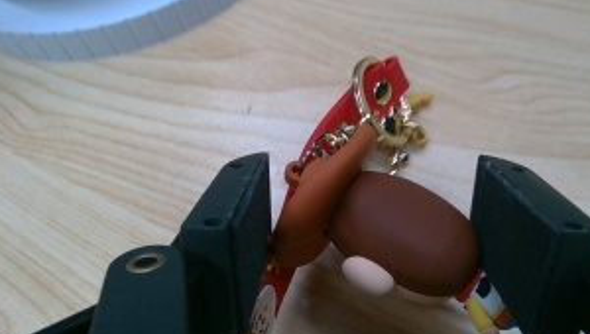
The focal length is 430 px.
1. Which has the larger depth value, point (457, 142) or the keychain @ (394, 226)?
point (457, 142)
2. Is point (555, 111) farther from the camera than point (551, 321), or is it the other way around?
point (555, 111)
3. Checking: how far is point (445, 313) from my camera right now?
4.6 inches
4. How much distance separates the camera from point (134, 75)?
7.3 inches
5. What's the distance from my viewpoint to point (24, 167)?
6.6 inches
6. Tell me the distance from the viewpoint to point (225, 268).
2.8 inches
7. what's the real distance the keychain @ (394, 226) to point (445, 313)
1.8 inches
